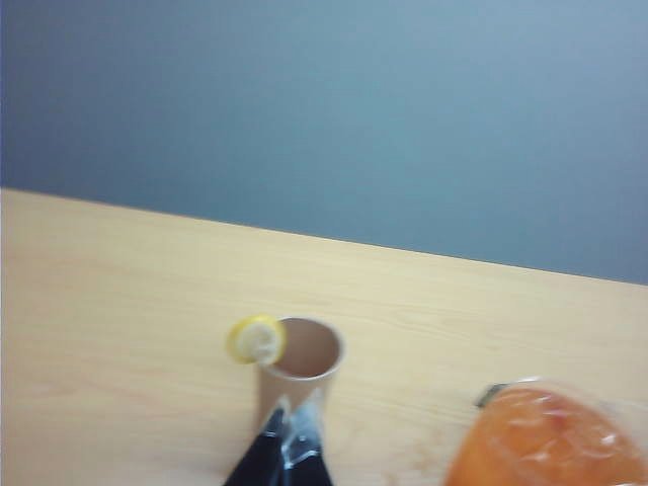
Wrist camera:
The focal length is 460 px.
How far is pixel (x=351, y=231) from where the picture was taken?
Approximately 776 millimetres.
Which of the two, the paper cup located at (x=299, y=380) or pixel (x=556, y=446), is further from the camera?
The paper cup located at (x=299, y=380).
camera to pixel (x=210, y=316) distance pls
Approximately 539 millimetres.
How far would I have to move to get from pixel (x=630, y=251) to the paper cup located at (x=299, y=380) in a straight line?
Approximately 677 millimetres.
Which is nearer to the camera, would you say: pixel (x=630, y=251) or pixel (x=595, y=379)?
Pixel (x=595, y=379).
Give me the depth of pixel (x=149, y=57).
Approximately 681 millimetres.
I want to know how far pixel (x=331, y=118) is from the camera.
Approximately 698 millimetres.
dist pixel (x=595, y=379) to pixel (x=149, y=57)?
Approximately 734 millimetres.
